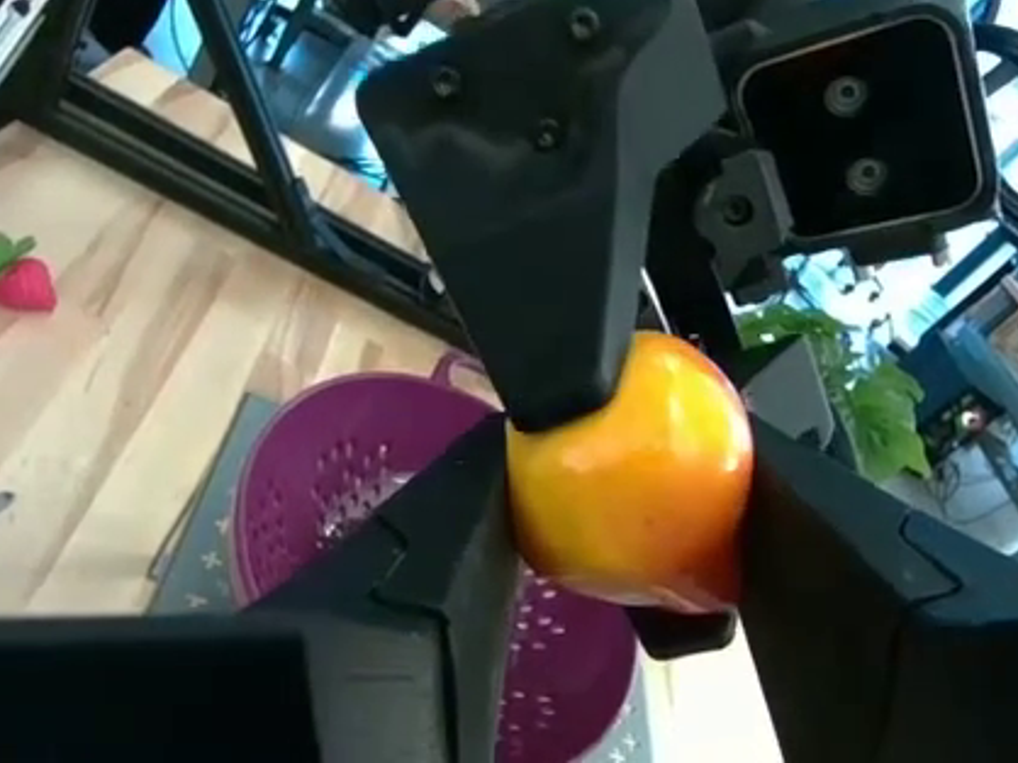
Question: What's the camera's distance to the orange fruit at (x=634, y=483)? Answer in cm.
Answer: Depth: 8.5 centimetres.

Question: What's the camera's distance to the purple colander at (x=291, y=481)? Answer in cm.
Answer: Depth: 26.4 centimetres.

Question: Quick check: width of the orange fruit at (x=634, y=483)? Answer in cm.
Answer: I'd put it at 2.7 centimetres.

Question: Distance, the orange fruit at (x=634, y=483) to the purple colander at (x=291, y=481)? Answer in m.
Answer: It comes to 0.207 metres.

